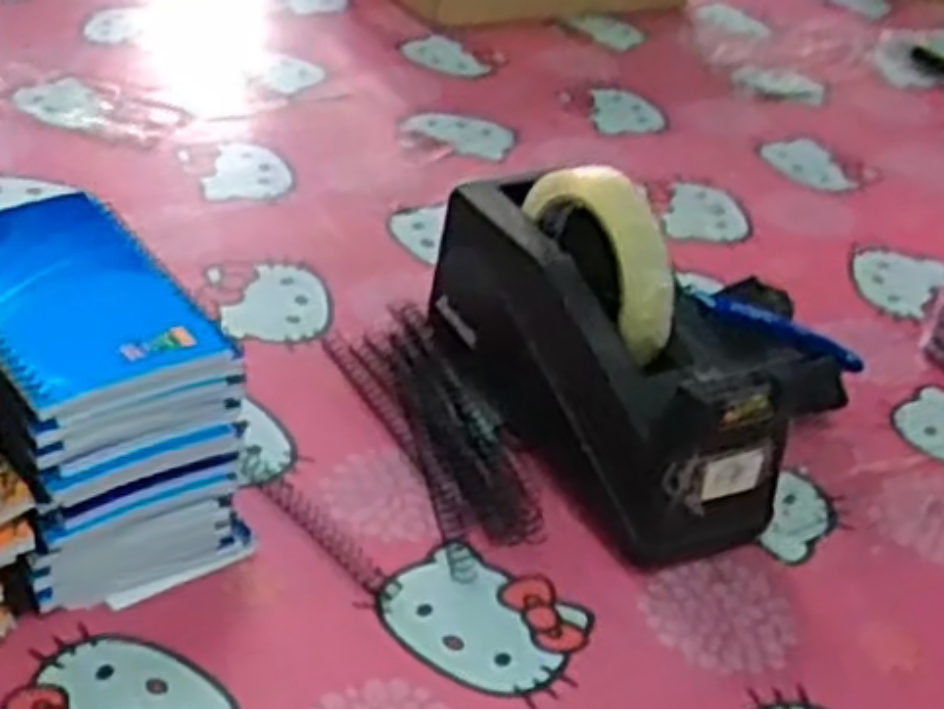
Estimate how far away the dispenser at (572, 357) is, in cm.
60.9
